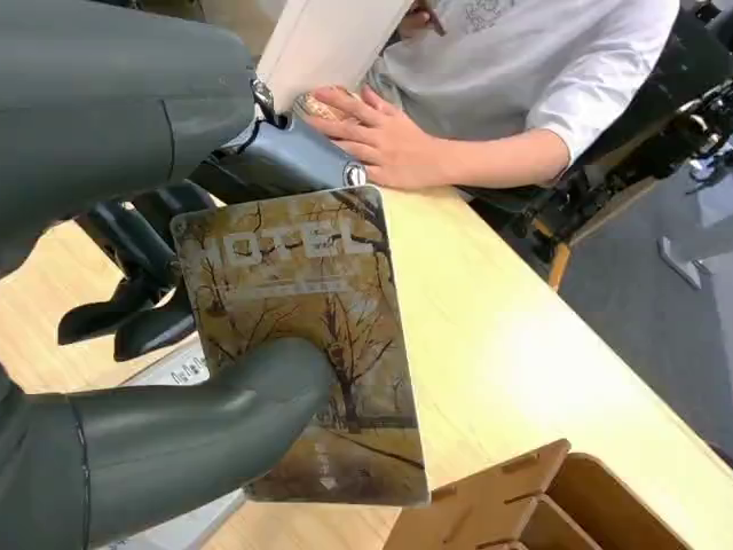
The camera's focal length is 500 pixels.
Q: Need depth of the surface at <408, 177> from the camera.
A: I'd estimate 52 centimetres.
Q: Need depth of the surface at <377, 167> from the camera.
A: I'd estimate 51 centimetres.
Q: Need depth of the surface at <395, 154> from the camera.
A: I'd estimate 51 centimetres.
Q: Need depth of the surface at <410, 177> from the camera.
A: I'd estimate 53 centimetres.
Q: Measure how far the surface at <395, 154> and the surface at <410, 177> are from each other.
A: Around 3 centimetres, point to point.
